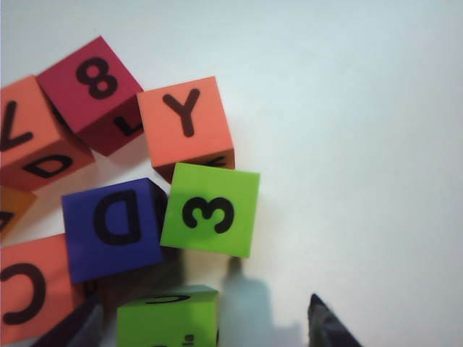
If the photo were rotated 180 degrees, would the orange cube located at 185,126 be to the left or right of the orange block located at 40,152?
left

If a robot mixed up left and right and fetched what it thought was the left one of the orange cube located at 185,126 and the orange block located at 40,152 in this image, which would it bring, the orange cube located at 185,126 or the orange block located at 40,152?
the orange cube

